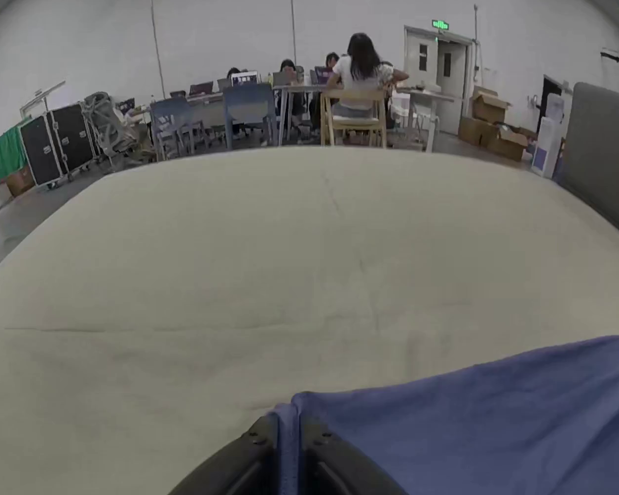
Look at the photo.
Q1. Work out how far the surface at 264,119 is from the surface at 347,364. Answer in cm. Just the number.
A1. 276

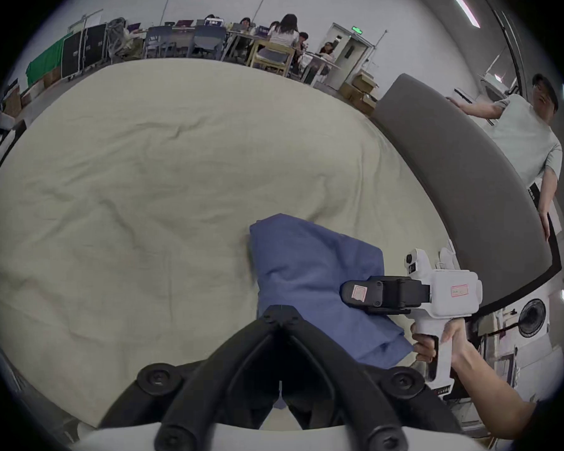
Q2. Work out how far the surface at 171,203 is from the surface at 141,230. Answer in cm. Just the number.
A2. 5

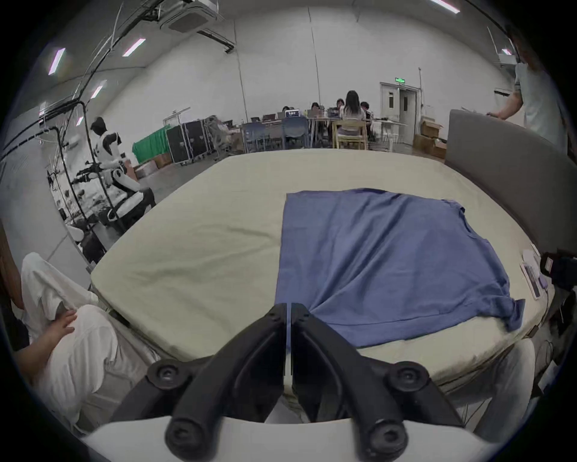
Q3. Work out how far the surface at 332,188 is from the surface at 417,210. Answer in cm. Just the number.
A3. 32

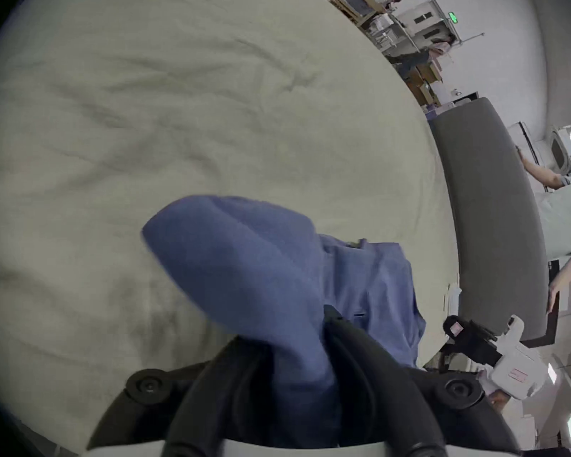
Q4. Work out how far the surface at 352,236 is from the surface at 289,132. Answer in cm. Just the number.
A4. 16

